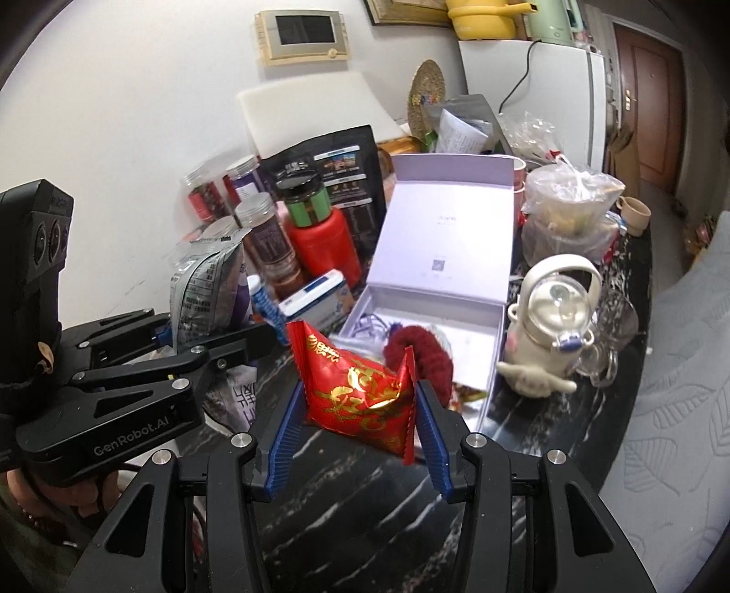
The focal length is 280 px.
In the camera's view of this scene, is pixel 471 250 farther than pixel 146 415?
Yes

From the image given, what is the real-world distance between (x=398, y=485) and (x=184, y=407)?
0.994 feet

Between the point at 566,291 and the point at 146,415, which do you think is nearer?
the point at 146,415

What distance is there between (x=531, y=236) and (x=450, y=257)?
0.188 metres

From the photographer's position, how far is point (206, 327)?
12.2 cm

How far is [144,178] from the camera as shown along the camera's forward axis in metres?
0.371

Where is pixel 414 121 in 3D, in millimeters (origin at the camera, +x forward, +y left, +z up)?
(562, -135, 462)

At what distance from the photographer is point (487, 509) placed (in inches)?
1.84

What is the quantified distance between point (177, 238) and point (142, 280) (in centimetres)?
11.7

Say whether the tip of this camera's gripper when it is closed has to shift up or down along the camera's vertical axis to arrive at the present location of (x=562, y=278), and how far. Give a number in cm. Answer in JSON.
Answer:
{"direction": "up", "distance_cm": 7.1}

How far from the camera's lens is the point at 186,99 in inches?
13.61

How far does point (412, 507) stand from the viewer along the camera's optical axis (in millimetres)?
274

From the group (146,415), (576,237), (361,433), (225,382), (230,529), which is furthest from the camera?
(576,237)

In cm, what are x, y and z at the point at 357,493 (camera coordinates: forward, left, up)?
(30.1, 0.3, -23.0)

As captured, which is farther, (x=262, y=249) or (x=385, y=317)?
(x=385, y=317)

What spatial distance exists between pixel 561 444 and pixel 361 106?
30.61 inches

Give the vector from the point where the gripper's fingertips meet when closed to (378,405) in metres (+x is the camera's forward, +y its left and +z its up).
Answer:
(-0.034, -0.006, 0.003)

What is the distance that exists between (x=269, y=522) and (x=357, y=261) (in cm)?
46.8

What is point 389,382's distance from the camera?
102 millimetres

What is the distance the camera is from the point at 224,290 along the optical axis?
12.1cm

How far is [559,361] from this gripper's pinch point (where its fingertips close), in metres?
0.233

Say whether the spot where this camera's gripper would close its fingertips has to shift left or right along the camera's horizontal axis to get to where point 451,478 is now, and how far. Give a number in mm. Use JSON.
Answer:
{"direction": "right", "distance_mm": 23}

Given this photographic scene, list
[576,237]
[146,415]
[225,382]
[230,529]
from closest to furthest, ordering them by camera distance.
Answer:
1. [230,529]
2. [146,415]
3. [225,382]
4. [576,237]

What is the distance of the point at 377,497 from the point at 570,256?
34.4 cm

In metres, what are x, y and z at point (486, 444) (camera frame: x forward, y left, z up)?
(0.069, -0.037, -0.039)

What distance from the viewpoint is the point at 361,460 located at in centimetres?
33.1

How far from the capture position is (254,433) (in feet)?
0.260
